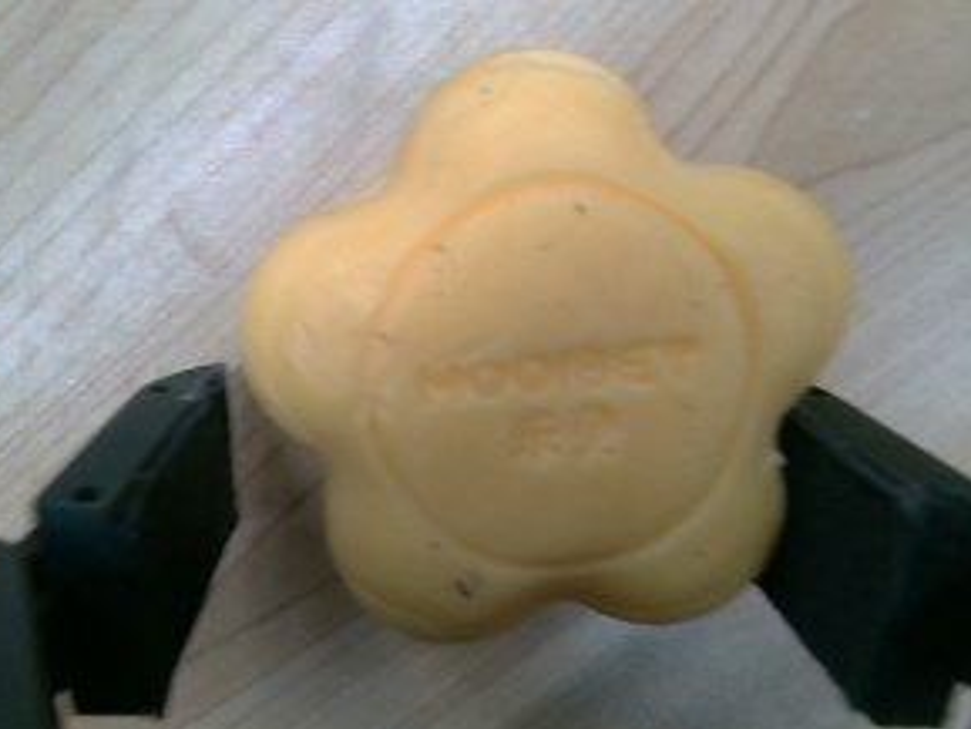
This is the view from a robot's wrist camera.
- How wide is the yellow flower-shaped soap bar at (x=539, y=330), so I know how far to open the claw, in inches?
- 2 inches
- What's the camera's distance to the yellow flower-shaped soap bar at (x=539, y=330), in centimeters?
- 6 centimeters
